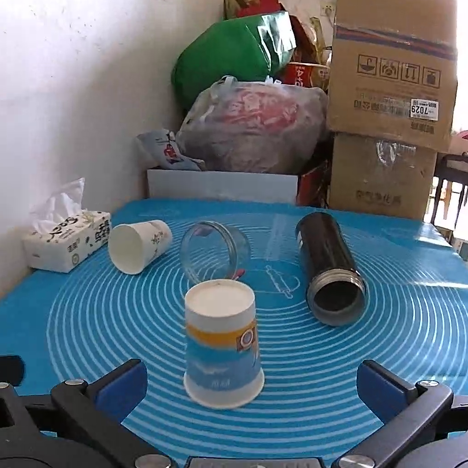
Should a centred tool travel towards or away from the right side of the frame to grab the black flask? Answer in JSON.
Answer:
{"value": "towards"}
If the white paper cup were shoved straight toward the black flask, which way would it slide in the camera's view, left or right? Answer in JSON.
Answer:
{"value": "right"}
If the image were rotated a full 360 degrees, which side would the white paper cup be on, left or right? Answer in JSON.
Answer:
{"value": "left"}
